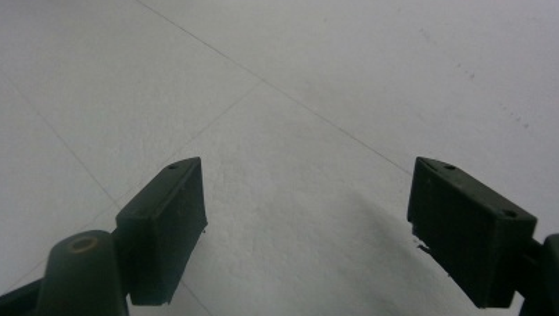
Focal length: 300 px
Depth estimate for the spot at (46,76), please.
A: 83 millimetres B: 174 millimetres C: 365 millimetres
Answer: B
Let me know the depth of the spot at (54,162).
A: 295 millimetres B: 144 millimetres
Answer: B
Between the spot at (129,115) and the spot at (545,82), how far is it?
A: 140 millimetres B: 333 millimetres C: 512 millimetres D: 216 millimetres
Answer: D
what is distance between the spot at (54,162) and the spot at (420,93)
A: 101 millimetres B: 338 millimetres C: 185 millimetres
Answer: C
